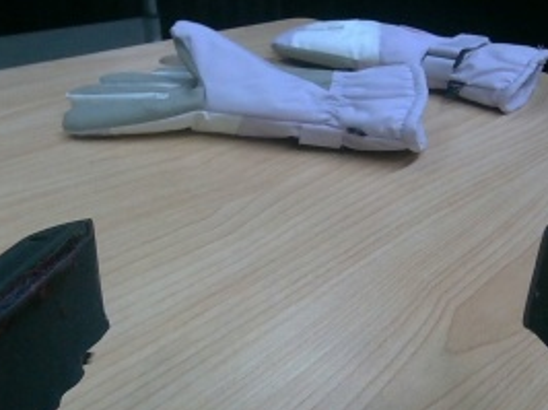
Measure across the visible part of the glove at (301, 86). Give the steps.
True size ≈ 23.4 cm
Endpoints: (104, 76), (424, 93)
Apparent size = √((424 − 104)² + (93 − 76)²) = 320 px
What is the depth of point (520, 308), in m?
0.179
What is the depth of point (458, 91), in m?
0.361
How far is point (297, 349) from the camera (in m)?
0.161
